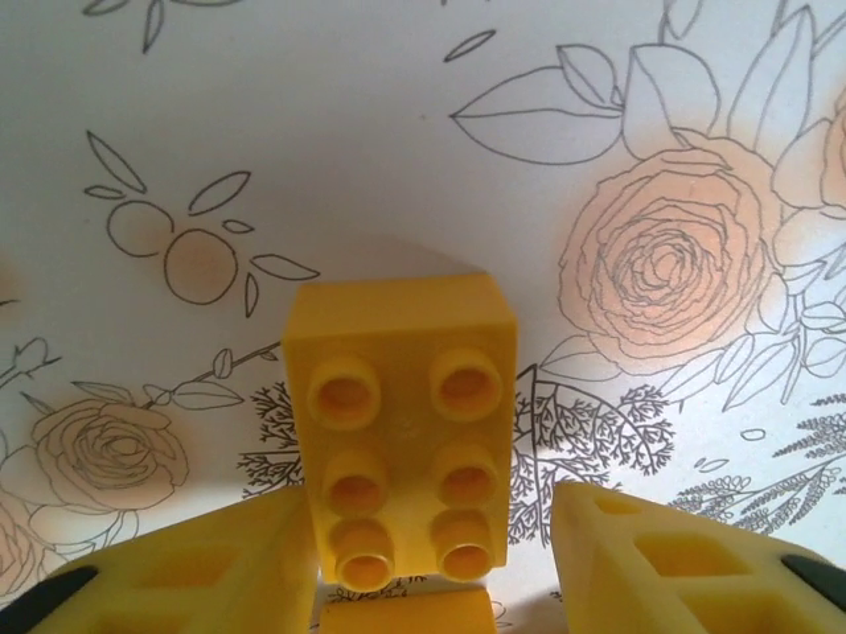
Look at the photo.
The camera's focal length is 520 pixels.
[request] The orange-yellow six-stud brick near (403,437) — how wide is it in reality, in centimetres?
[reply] 3.1 centimetres
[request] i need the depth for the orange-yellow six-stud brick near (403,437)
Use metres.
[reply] 0.076 metres
